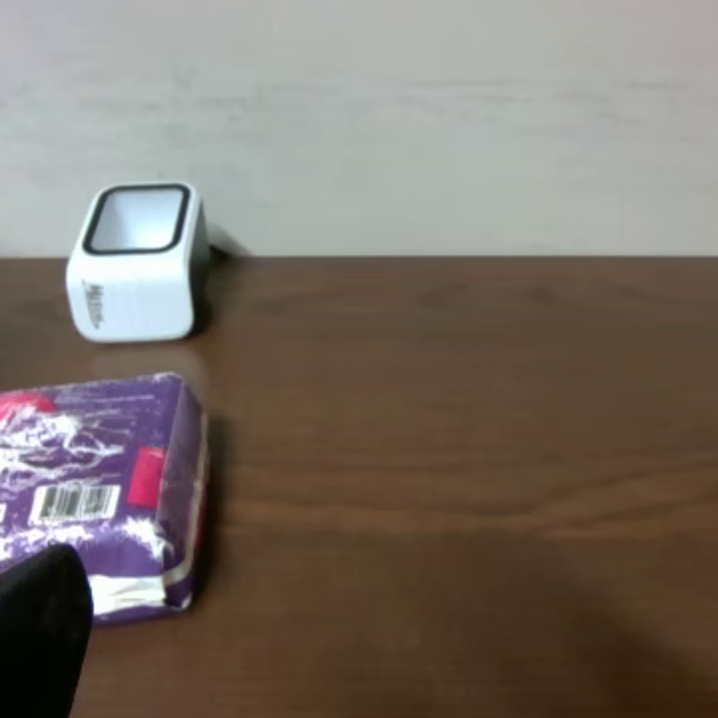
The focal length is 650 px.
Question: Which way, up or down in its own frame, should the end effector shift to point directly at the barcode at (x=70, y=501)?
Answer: down

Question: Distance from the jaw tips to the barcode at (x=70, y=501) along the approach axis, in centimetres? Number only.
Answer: 13.7

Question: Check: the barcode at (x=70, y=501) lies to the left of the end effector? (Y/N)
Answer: Y

